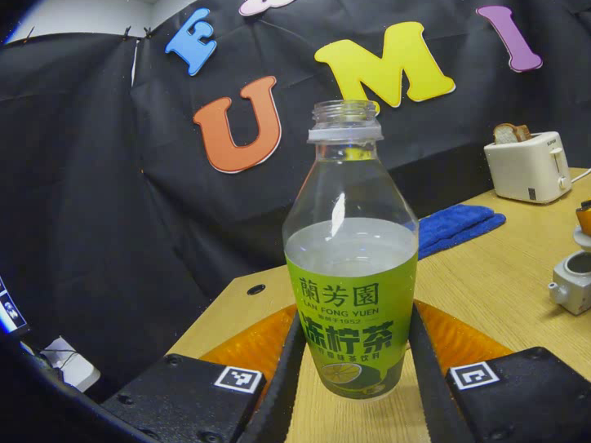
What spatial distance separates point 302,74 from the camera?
628 mm

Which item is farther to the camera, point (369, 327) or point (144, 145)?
point (144, 145)

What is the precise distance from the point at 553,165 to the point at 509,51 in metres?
0.492

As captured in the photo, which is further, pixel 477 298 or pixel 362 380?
pixel 477 298

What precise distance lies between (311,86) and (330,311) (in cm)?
70.5

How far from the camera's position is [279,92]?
660mm

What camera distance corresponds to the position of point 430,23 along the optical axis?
1.511ft

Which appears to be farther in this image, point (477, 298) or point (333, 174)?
point (477, 298)

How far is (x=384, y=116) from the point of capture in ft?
1.900

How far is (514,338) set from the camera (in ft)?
0.513

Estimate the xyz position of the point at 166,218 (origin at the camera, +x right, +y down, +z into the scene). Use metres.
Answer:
(-0.434, -0.002, 0.793)

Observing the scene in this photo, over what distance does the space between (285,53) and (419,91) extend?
42.2 centimetres

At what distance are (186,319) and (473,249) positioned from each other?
32.50 inches

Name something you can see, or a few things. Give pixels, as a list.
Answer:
- clear uncapped water bottle (350, 291)
- small white teapot (581, 282)

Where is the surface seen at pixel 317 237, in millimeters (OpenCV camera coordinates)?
(7, 6, 88)

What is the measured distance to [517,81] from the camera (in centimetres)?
43.7

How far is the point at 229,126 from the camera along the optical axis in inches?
28.43

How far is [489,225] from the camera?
388 mm
